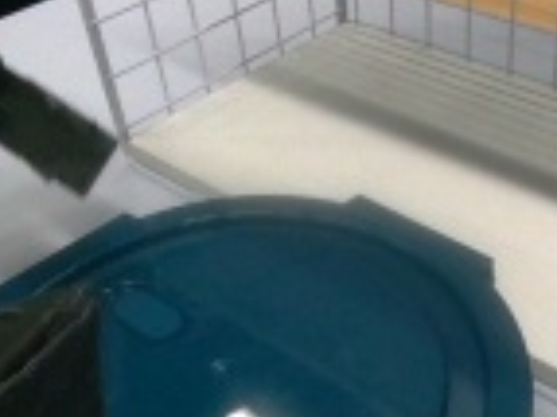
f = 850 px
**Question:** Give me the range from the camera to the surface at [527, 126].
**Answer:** That's 37.8 centimeters.

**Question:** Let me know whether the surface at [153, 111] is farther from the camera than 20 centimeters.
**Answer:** Yes.

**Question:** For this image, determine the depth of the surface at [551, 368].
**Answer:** It's roughly 26.5 centimeters from the lens.

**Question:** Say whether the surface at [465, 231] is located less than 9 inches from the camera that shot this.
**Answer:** No.

